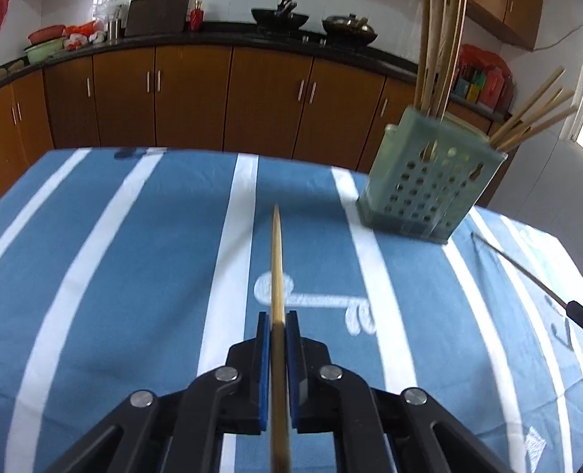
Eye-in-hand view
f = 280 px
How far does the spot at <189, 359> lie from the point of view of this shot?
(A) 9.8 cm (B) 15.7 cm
B
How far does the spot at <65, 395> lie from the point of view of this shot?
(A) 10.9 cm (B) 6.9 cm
A
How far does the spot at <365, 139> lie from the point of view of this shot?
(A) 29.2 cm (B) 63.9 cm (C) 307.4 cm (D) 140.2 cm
D
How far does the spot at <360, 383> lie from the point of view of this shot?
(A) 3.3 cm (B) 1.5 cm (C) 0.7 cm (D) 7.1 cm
D
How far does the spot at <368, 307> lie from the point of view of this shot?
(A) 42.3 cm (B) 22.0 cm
B
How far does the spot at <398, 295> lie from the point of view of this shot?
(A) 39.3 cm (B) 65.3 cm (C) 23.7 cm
C
